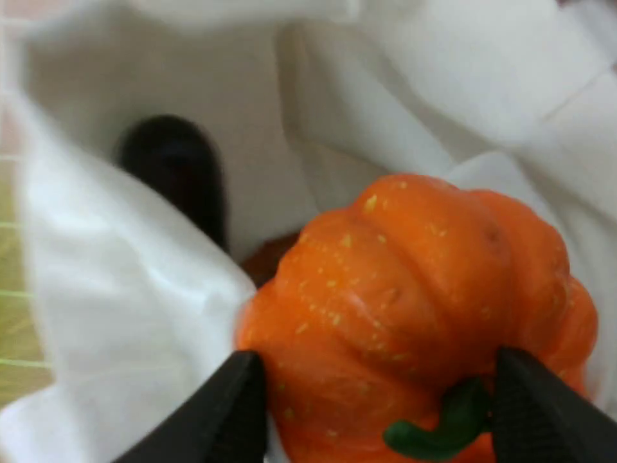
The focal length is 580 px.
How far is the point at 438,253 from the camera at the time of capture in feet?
0.361

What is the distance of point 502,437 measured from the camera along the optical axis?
0.351 feet

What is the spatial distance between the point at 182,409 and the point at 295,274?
0.121 feet

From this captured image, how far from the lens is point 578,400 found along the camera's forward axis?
0.088 metres

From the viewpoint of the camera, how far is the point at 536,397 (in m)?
0.090

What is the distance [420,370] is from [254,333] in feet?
0.112

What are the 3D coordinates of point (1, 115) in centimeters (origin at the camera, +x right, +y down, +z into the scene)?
(-17.9, -6.8, 36.2)

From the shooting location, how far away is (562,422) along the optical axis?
8.2cm

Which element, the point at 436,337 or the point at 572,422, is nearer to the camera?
the point at 572,422

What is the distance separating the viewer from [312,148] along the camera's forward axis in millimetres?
288

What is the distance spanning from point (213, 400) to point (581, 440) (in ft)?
0.183

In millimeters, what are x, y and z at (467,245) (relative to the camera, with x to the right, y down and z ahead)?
(31, 3, 110)

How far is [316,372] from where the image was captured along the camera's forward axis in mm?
110

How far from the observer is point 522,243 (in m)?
0.120

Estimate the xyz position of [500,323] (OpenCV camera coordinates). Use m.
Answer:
(0.038, 0.018, 0.111)

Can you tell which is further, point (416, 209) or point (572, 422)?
point (416, 209)

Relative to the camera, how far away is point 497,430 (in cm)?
11.0

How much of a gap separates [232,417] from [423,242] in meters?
0.048

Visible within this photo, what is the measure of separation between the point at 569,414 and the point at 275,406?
56 millimetres

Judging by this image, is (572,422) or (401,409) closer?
(572,422)

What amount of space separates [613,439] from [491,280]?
38 mm
